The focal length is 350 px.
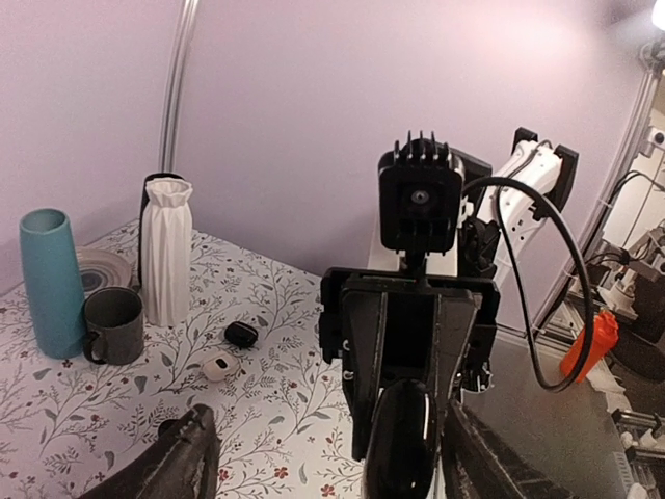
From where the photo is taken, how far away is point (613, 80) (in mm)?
511

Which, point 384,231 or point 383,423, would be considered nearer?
point 383,423

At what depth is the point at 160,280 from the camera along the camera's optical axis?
1.644 feet

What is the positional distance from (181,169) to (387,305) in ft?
2.770

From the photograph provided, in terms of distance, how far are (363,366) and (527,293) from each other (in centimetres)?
75.3

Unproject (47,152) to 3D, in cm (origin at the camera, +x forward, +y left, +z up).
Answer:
(49.3, 51.6, 16.8)

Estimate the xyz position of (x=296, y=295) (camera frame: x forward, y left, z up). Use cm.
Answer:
(72.7, 6.7, -10.6)

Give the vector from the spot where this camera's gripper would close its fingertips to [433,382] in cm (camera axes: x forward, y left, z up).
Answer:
(4.0, -4.2, -0.4)

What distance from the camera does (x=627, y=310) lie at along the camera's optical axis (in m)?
0.985

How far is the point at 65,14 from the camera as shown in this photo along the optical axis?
40.1cm

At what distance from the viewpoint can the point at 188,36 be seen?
0.711m

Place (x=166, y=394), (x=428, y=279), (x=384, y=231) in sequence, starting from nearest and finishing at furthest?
(x=384, y=231)
(x=428, y=279)
(x=166, y=394)

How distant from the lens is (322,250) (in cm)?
84.4

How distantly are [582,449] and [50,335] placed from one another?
918 millimetres

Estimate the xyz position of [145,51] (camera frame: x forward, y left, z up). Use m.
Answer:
(0.634, 0.405, 0.426)

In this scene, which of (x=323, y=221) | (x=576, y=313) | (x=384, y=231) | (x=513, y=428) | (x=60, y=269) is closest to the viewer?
(x=384, y=231)

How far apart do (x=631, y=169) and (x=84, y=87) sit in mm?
1114

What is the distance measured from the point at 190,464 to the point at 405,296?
126 mm

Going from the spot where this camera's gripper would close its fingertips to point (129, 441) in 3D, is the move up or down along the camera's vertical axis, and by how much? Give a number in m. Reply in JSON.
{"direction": "down", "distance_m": 0.197}

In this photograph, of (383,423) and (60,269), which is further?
(60,269)

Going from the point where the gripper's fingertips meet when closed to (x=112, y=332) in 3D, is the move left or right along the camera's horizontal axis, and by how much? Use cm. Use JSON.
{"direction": "left", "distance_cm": 29.0}

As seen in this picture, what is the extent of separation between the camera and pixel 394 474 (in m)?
0.090

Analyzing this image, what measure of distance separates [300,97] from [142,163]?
1.387 ft

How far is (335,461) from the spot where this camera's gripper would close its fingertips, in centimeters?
39.8

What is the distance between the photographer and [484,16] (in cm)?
55.1

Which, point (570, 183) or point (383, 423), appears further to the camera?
point (570, 183)

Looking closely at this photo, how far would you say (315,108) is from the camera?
2.363ft
